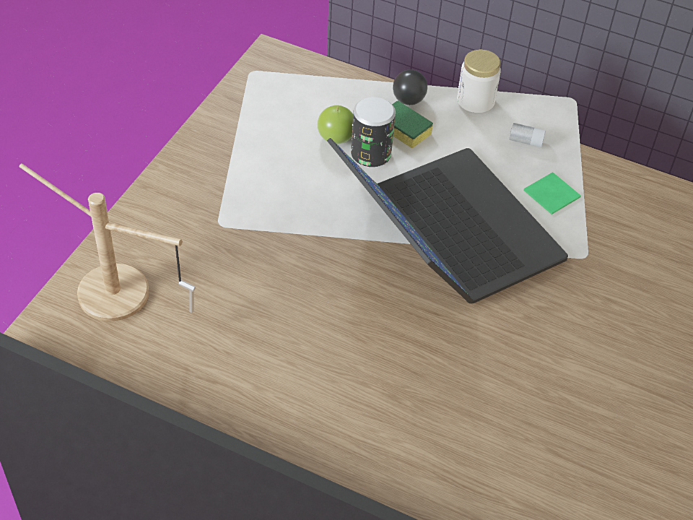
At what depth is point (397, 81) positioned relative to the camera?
2136mm

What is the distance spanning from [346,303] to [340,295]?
20 mm

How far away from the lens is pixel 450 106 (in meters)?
2.18

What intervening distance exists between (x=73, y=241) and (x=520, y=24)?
3.983 ft

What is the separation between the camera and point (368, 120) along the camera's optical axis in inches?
77.91

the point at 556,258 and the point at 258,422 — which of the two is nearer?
the point at 258,422

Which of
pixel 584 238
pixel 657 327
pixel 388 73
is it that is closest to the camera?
pixel 657 327

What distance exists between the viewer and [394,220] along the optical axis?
175.3 centimetres

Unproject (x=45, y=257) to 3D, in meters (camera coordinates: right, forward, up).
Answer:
(-0.738, 2.796, 0.006)

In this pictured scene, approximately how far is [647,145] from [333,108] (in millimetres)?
810

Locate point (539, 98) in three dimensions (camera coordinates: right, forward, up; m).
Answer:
(0.374, 2.202, 0.312)

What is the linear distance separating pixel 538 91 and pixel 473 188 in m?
0.60

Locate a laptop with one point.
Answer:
[463, 223]

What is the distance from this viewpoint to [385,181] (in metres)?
2.02

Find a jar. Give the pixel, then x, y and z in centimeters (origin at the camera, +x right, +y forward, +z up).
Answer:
(478, 81), at (24.4, 210.1, 33.0)

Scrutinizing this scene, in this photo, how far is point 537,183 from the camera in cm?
204.5

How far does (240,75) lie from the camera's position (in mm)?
2209

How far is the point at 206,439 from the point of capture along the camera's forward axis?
1.55 m

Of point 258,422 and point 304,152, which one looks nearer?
point 258,422
